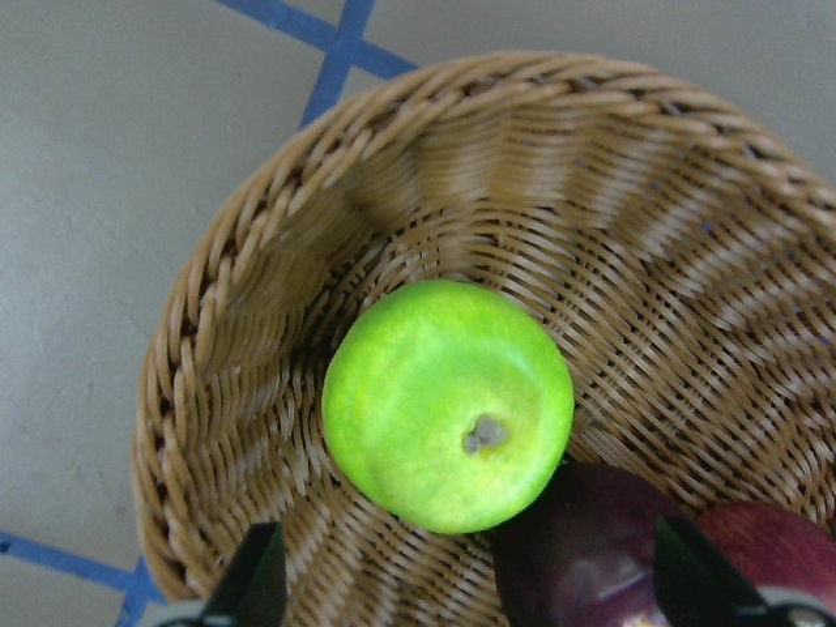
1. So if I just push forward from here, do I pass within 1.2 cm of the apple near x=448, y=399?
nope
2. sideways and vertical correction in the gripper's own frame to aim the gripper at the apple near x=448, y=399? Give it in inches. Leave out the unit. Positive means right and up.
-0.1, 1.2
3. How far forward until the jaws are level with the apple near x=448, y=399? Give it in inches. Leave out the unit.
0.9
